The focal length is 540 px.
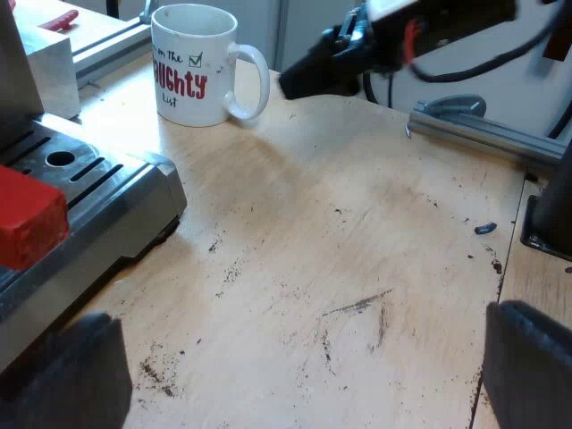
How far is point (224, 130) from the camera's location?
555mm

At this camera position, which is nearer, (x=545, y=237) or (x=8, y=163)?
(x=8, y=163)

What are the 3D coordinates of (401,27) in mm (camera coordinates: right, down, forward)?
(77, -144, 390)

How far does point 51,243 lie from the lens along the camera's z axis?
0.153 meters

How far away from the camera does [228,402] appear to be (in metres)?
0.323

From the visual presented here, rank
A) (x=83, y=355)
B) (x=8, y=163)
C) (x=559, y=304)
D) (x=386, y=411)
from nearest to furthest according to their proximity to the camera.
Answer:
1. (x=83, y=355)
2. (x=386, y=411)
3. (x=8, y=163)
4. (x=559, y=304)

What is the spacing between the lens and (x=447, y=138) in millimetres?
595

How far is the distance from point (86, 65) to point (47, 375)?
55.4 cm

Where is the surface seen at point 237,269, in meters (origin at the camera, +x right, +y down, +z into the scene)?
(-0.042, 0.031, 0.407)

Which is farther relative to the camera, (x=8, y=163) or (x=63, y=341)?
(x=8, y=163)

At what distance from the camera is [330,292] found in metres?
0.402

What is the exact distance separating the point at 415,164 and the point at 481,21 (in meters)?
0.190

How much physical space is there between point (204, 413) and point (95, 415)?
0.736 feet

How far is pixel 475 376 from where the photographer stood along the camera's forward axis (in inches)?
14.27

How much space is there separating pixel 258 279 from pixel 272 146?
7.39 inches

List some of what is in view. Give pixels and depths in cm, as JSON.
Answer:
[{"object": "metal rail", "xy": [483, 134], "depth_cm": 57.6}, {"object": "wooden table", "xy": [340, 268], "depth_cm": 42.3}, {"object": "white mug", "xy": [195, 64], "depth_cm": 50.8}]

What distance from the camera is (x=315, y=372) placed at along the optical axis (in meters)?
0.347

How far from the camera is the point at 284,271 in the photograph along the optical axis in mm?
413
